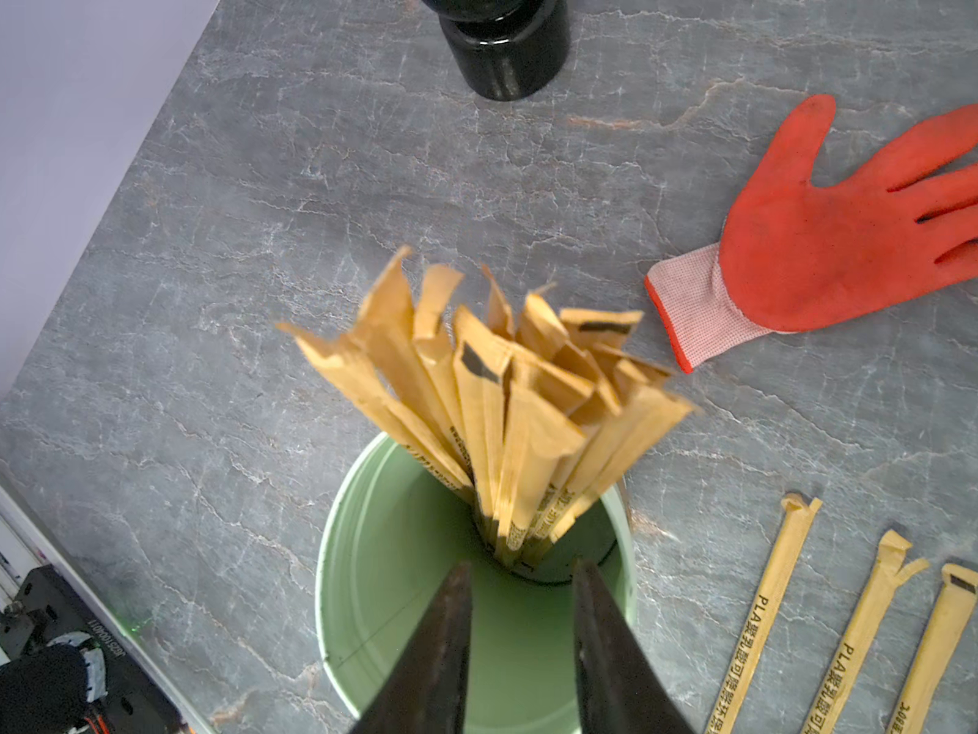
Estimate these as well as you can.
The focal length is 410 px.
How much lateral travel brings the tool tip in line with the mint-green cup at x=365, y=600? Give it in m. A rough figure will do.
0.06 metres to the left
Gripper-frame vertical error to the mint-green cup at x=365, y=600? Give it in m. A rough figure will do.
0.06 metres down
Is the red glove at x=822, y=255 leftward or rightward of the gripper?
right
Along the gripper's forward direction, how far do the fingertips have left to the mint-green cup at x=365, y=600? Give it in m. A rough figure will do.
0.04 metres
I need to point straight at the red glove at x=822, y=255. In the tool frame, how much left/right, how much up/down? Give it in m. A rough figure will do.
0.18 metres to the right / 0.03 metres up
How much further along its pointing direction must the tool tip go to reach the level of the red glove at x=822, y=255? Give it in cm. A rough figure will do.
18 centimetres
